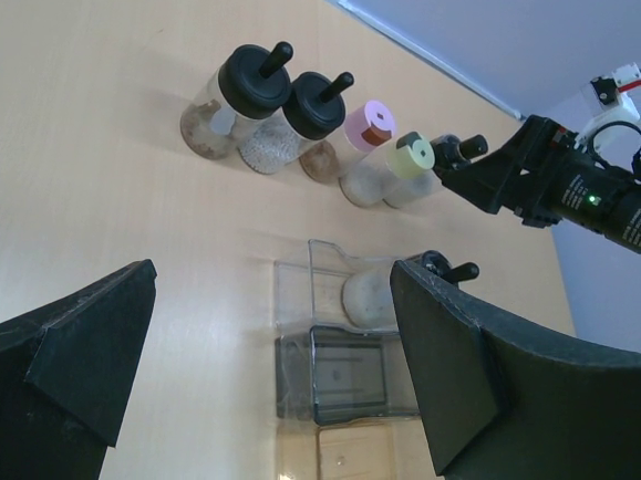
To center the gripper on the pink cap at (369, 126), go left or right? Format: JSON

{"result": "right"}

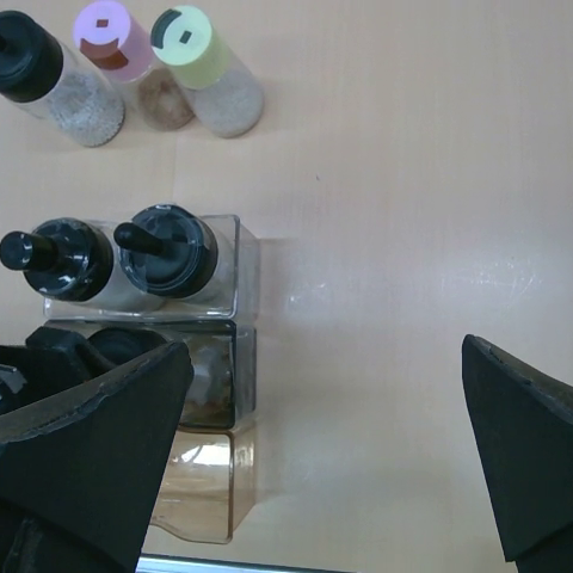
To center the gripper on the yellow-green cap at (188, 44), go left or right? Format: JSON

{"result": "left"}

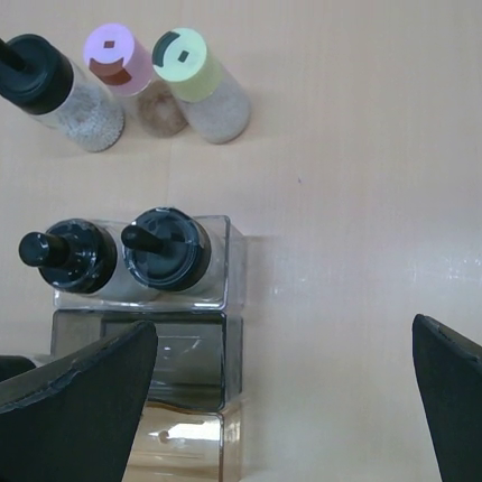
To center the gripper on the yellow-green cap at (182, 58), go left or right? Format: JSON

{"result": "left"}

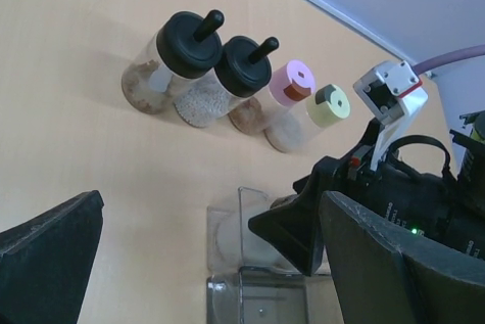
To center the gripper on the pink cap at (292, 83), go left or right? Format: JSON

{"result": "right"}

